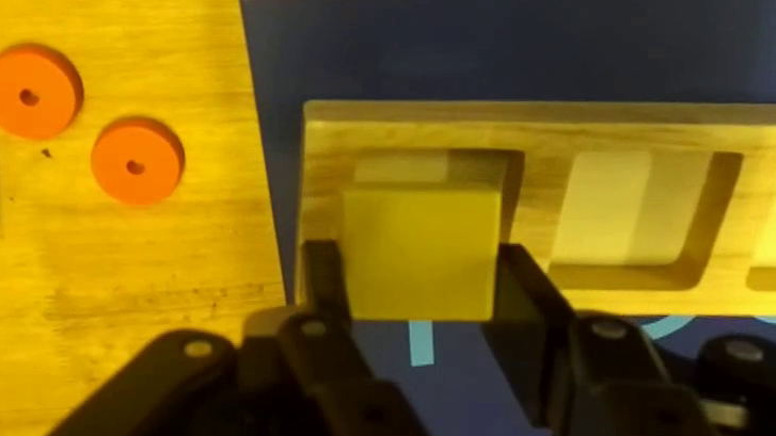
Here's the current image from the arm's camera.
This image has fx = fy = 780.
Operator: Can you estimate how wide the yellow block actually is?
Robot: Approximately 1.2 inches.
Operator: camera to the wooden tray distance pls
Robot: The camera is 7.0 inches from the wooden tray.
